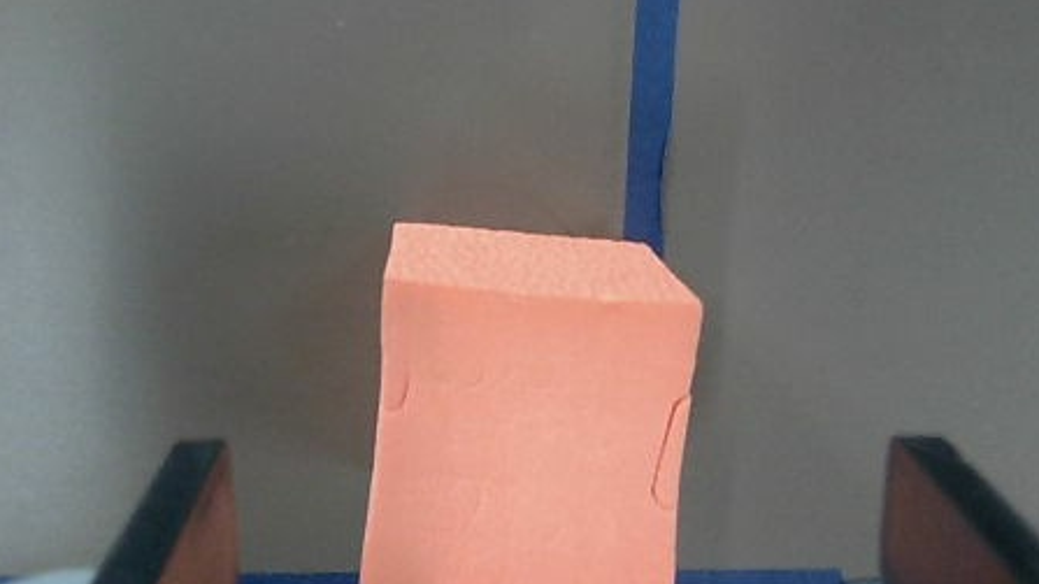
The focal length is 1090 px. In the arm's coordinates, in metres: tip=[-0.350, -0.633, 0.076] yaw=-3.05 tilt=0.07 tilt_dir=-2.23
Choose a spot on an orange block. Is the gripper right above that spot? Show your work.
Orange block: pixel (538, 352)
Where the gripper would land: (536, 391)
Error right in the picture ≈ 0.001 m
Error up in the picture ≈ 0.007 m
Picture right, in the arm's axes = (cos(yaw), sin(yaw)) = (cos(-3.05), sin(-3.05)) = (-0.996, -0.091)
Picture up, in the arm's axes = (-sin(yaw), cos(yaw)) = (0.091, -0.996)
Move = error right × picture right + error up × picture up = 0.001 × (-0.996, -0.091) + 0.007 × (0.091, -0.996) = (0.000, -0.007) m
Target = tip + move = (-0.350, -0.633) + (0.000, -0.007) = (-0.350, -0.640) m
Length of the move = √(0.000² + (-0.007)²) = 0.007 m
Lined up (within 0.02 m)? 0.007 < 0.02, so yes
